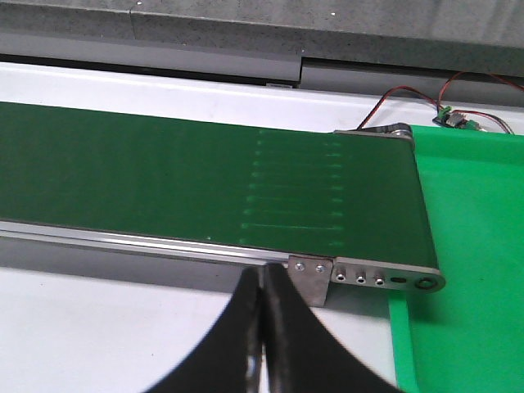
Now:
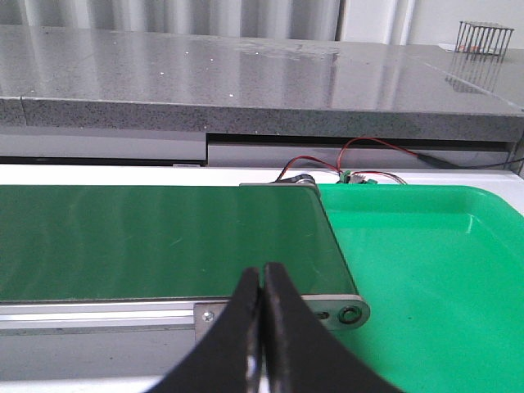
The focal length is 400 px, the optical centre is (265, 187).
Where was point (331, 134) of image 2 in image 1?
[437, 66]
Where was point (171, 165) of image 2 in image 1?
[264, 85]
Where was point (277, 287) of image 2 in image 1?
on the gripper
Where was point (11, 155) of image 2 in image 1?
[121, 63]
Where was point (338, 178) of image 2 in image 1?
[436, 113]
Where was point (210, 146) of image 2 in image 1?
[304, 68]
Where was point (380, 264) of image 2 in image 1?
[463, 219]
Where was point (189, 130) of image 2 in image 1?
[286, 53]
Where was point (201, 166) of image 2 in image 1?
[294, 88]
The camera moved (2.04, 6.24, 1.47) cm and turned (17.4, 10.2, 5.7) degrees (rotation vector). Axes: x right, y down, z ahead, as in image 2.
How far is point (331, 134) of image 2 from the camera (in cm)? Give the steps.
Match in image 1: (437, 66)
Lens distortion: small
Without the rotation = (437, 66) rotated by (-17.4, -10.2, -5.7) degrees = (346, 183)
Disparity in y = 183 - 134 = 49 px
Pixels from centre = 183 - 187 = -4 px
Depth = (focal length * move down - pixels from centre * move ahead) / disparity = (400 * 6.24 - (-4) * 1.47) / 49 = (2496 - (-5.88)) / 49 = 2501.88 / 49 = 51.1 cm
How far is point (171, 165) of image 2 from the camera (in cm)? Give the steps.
Match in image 1: (264, 85)
Lens distortion: small
Without the rotation = (264, 85) rotated by (-17.4, -10.2, -5.7) degrees = (189, 212)
Disparity in y = 212 - 165 = 47 px
Pixels from centre = 212 - 187 = 25 px
Depth = (focal length * move down - pixels from centre * move ahead) / disparity = (400 * 6.24 - 25 * 1.47) / 47 = (2496 - 36.75) / 47 = 2459.25 / 47 = 52.3 cm
